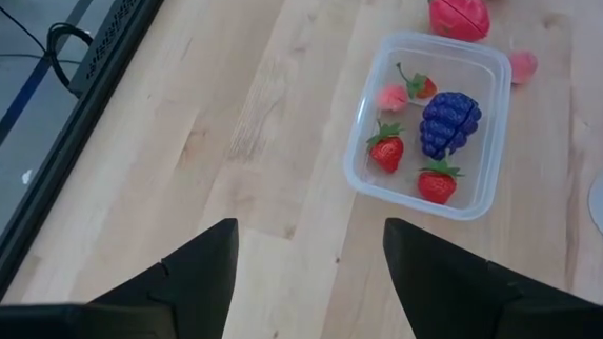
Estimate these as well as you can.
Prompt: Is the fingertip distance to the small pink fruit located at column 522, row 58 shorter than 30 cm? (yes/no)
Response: No.

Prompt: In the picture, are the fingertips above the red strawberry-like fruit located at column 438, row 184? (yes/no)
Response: No.

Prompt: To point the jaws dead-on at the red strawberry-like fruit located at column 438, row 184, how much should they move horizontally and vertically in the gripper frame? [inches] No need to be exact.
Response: right 5, down 2

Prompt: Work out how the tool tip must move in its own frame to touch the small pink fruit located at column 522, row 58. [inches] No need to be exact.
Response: right 9, up 2, forward 11

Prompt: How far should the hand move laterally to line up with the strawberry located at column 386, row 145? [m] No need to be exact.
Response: right 0.09

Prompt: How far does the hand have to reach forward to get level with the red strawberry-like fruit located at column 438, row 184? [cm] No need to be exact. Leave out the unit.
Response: 18

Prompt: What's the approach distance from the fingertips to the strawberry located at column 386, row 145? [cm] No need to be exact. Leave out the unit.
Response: 21

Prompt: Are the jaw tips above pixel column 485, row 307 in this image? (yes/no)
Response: Yes.

